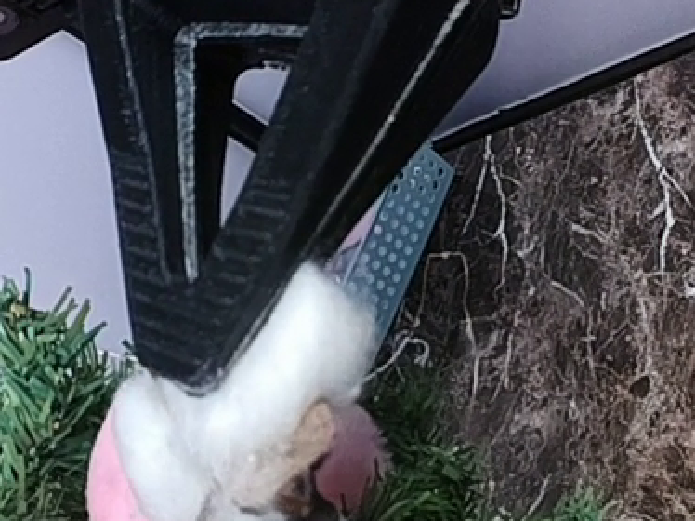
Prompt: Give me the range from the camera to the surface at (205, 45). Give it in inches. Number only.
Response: 4.1

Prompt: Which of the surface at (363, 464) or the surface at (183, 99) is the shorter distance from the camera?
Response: surface at (183, 99)

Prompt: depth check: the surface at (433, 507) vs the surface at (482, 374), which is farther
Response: surface at (482, 374)

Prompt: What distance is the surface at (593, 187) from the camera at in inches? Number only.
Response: 20.7

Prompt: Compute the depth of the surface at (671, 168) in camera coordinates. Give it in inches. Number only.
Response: 18.5

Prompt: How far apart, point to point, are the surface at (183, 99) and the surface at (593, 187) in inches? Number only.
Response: 19.3

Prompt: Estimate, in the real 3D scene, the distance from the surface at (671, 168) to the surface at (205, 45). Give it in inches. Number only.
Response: 18.4

